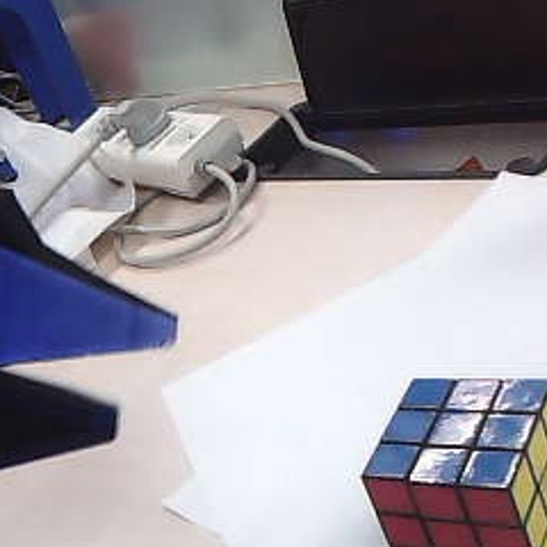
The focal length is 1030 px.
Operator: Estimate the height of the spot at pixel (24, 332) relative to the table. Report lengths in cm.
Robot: ~15.3 centimetres
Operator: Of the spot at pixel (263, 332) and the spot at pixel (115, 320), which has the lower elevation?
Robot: The spot at pixel (263, 332)
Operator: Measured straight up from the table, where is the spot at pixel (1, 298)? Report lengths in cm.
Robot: ~16.7 centimetres
